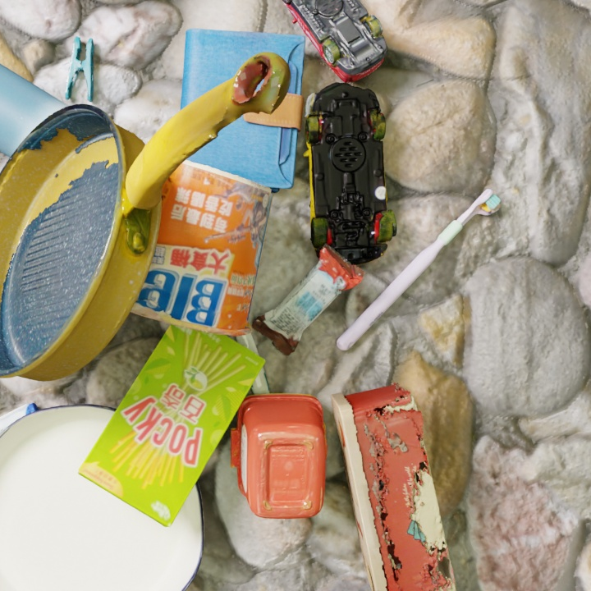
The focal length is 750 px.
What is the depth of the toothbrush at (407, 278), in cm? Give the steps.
Edges: (338, 347), (496, 194)
True span parallel to the image plane ≈ 19.2 cm
Span in pixels = √((496 − 338)² + (347 − 194)²) = 220 px
Distance from the camera = focal length × true span ÷ span in pixels = 750 × 19.2 ÷ 220 = 65.5 cm
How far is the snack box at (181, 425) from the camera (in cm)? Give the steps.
Edges: (225, 335), (124, 502)
True span parallel to the image plane ≈ 15.8 cm
Span in pixels = √((225 − 124)² + (502 − 335)²) = 195 px
Distance from the camera = focal length × true span ÷ span in pixels = 750 × 15.8 ÷ 195 = 60.8 cm
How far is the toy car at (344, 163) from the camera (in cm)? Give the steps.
Edges: (345, 82), (356, 265)
True span parallel to the image plane ≈ 15.6 cm
Span in pixels = √((356 − 345)² + (265 − 82)²) = 183 px
Distance from the camera = focal length × true span ÷ span in pixels = 750 × 15.6 ÷ 183 = 63.9 cm
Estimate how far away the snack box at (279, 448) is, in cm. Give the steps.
Edges: (278, 393), (278, 518)
True span parallel to the image plane ≈ 10.3 cm
Span in pixels = 518 − 393 = 125 px
Distance from the camera = focal length × true span ÷ span in pixels = 750 × 10.3 ÷ 125 = 61.8 cm
